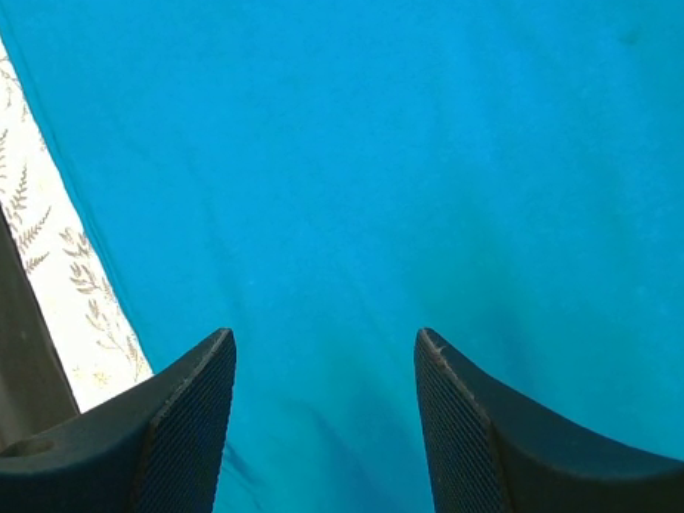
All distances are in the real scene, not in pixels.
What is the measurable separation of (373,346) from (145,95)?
7.57 inches

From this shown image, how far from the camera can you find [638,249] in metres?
0.212

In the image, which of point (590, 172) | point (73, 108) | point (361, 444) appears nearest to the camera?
point (590, 172)

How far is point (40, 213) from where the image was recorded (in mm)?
348

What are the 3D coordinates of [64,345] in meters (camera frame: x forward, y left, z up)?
(0.327, 0.159, -0.051)

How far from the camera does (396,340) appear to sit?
24.5 cm

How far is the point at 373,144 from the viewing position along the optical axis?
0.856 feet

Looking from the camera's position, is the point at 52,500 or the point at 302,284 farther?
the point at 302,284

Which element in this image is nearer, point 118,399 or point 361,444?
point 118,399

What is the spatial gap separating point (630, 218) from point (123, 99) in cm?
26.8

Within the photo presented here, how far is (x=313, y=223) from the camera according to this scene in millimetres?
268

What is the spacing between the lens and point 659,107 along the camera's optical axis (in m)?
0.215

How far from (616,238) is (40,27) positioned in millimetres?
360

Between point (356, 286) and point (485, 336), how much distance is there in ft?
0.194

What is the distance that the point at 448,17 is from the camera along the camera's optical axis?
0.832 feet

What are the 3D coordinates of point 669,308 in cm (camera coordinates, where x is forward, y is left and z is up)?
(20.5, -11.5, -1.8)

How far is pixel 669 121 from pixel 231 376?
18.0 cm

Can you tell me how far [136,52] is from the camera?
33.0 cm

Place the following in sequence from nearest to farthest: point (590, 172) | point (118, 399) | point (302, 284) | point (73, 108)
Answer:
point (118, 399) < point (590, 172) < point (302, 284) < point (73, 108)

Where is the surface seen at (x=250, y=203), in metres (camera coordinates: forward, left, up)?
(0.284, 0.045, 0.026)

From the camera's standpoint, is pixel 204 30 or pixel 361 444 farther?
pixel 204 30

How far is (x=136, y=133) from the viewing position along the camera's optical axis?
0.321m

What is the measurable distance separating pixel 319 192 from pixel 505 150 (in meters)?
0.084
